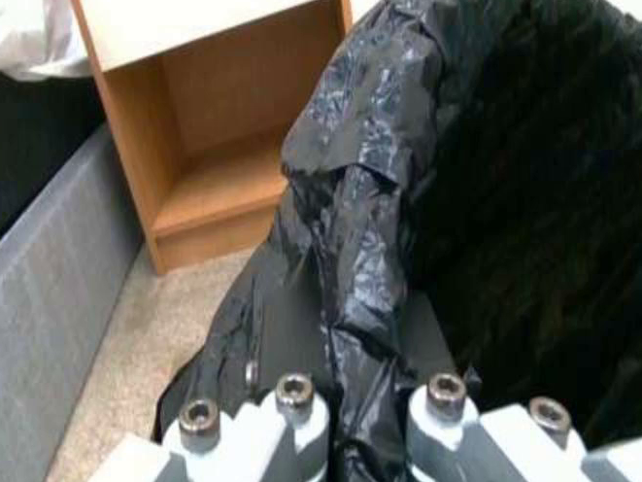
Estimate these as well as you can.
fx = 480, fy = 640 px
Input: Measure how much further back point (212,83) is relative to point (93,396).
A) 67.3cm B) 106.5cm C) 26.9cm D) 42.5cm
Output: D
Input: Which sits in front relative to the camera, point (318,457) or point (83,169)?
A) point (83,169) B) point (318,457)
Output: B
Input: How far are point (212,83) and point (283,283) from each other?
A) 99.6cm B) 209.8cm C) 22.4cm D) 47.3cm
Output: A
